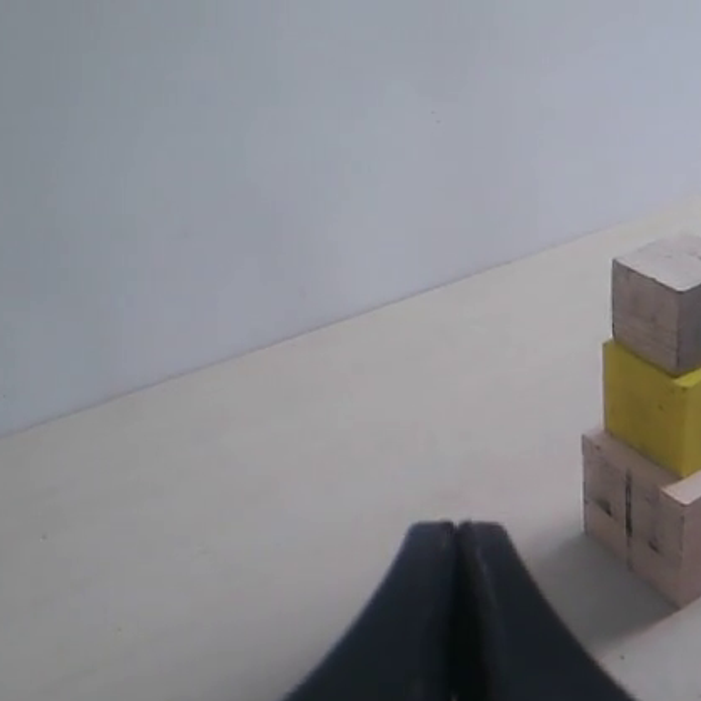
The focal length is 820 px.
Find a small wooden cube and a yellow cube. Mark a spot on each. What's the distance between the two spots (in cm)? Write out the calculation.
Small wooden cube: at (680, 291), depth ~ 38.6 cm
Yellow cube: at (686, 419), depth ~ 41.7 cm
Difference across the image ~ 6.3 cm
Depth difference = 41.7 - 38.6 = 3.1 cm
Total distance = sqrt(difference across the image**2 + depth difference**2) = sqrt(6.3**2 + 3.1**2) = 7.0 cm
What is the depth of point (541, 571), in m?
0.497
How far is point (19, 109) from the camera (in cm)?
57.6
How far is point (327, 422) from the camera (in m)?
0.645
